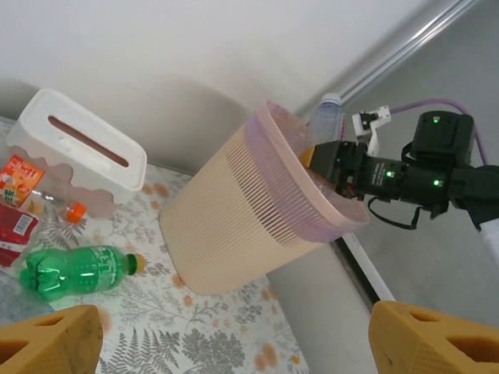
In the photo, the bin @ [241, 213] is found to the right of the gripper.
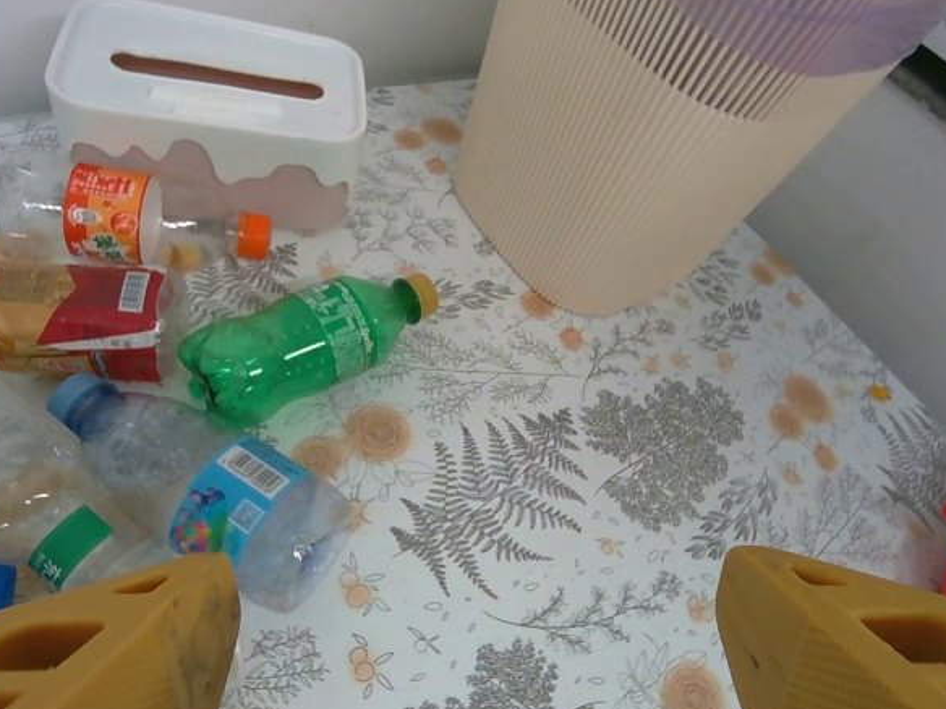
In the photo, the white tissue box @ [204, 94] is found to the left of the gripper.
